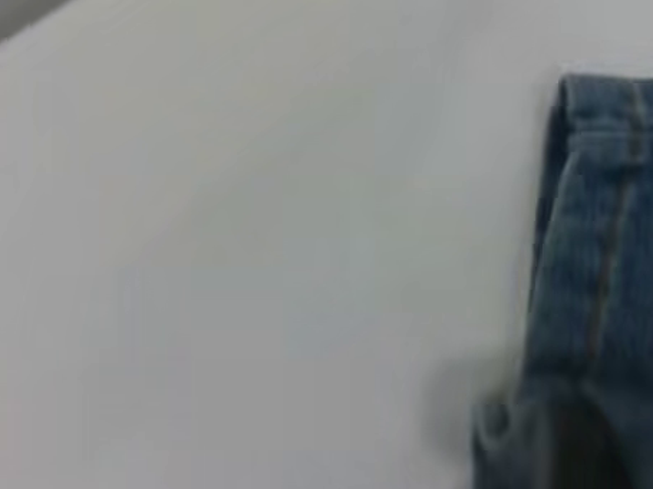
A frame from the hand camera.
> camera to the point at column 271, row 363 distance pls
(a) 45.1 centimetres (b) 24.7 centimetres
b
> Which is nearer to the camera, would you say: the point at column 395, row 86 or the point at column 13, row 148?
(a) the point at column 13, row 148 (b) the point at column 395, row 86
b
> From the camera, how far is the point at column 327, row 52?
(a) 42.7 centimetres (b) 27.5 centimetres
b
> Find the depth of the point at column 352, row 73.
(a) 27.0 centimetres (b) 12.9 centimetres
a
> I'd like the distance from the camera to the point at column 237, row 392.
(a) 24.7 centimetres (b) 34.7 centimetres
a
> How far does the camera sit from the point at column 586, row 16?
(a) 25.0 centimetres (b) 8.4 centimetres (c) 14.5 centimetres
a
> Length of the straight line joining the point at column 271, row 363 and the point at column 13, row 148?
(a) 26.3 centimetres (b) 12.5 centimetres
b
